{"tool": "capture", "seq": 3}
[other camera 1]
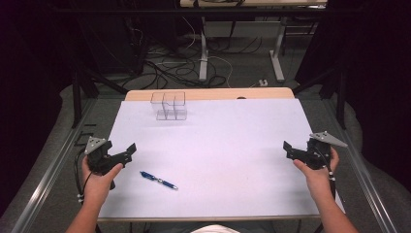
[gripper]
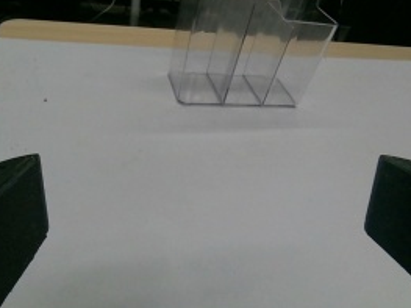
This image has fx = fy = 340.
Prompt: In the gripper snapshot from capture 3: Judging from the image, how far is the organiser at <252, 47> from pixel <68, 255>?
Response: 8.5 inches

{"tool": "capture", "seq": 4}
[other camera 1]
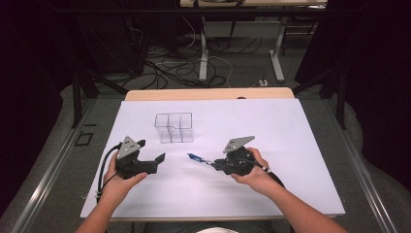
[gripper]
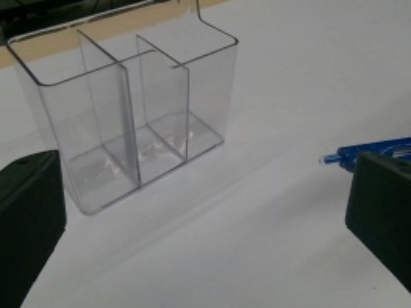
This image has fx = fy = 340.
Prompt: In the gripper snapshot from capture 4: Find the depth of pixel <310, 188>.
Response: 9.7 inches

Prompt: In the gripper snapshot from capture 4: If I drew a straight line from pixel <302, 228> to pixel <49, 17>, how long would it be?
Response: 77.1 inches

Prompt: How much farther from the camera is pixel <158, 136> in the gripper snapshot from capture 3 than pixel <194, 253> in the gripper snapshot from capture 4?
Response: 2.7 inches

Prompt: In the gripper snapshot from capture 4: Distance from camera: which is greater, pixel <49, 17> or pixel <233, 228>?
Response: Pixel <49, 17>

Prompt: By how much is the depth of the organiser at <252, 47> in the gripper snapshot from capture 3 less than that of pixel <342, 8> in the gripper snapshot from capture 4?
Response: 7.8 inches

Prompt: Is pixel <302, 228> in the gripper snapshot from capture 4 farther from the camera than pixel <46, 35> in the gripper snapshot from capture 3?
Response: No

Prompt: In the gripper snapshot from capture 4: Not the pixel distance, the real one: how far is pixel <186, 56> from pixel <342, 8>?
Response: 13.3 inches

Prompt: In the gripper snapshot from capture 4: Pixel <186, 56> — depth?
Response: 9.8 inches

